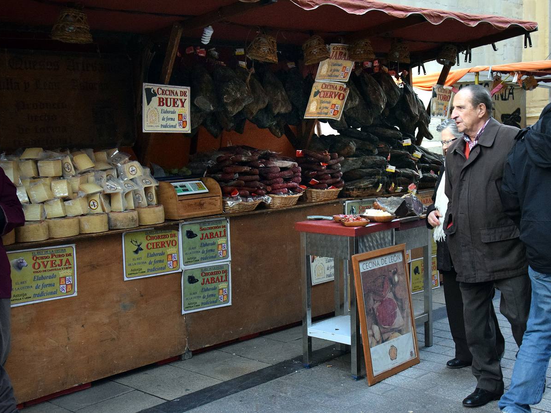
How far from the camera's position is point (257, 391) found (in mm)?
4142

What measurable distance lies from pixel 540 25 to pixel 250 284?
12.1 metres

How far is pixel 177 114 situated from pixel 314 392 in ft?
7.90

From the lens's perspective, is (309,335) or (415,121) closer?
(309,335)

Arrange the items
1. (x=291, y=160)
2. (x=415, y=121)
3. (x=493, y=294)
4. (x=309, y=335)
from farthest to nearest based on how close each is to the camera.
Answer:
1. (x=415, y=121)
2. (x=291, y=160)
3. (x=309, y=335)
4. (x=493, y=294)

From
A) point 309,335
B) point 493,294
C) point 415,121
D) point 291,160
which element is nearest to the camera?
point 493,294

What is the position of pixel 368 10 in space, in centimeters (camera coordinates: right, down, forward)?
(75, -157, 478)

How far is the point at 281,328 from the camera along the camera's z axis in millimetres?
5554

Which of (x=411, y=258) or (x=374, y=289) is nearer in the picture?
(x=374, y=289)

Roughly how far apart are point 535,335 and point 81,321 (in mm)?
2889

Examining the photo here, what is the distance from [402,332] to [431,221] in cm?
89

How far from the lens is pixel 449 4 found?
39.1ft

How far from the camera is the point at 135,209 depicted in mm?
4500

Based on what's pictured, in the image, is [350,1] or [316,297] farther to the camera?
[316,297]

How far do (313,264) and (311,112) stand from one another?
4.75 ft

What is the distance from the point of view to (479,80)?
10.0 m

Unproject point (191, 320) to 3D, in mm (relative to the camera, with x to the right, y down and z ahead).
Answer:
(-674, 913, 4767)

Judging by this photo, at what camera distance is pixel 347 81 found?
5.94m

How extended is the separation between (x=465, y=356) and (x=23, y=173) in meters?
3.48

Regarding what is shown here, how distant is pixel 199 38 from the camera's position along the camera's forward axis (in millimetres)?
5439

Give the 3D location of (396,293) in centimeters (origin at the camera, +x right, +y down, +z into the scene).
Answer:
(90, 65, 443)

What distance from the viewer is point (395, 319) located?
4369 mm

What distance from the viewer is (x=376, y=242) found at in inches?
176
